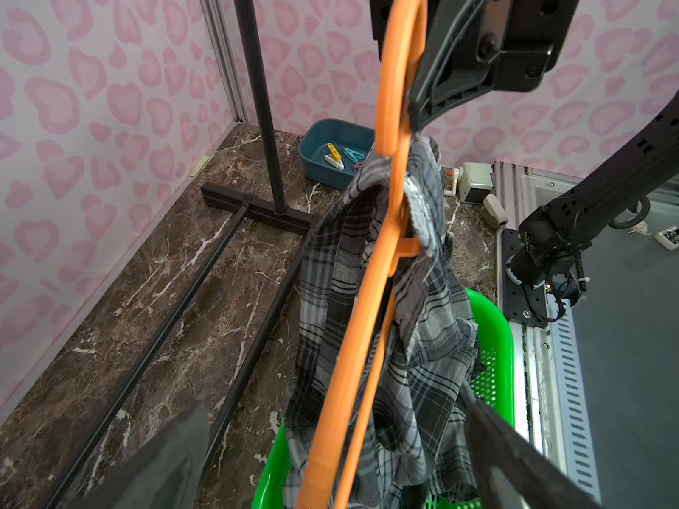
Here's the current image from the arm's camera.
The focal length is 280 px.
**How much left-right adjustment before the fingers are lined up with the plaid cloth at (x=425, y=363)? Give it in centimetres. Answer in JSON. Count right as positive.**
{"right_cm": 9.9}

**Distance the end effector must still advance to draw even with the plaid cloth? Give it in centimetres. Answer in JSON.**
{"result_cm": 16.4}

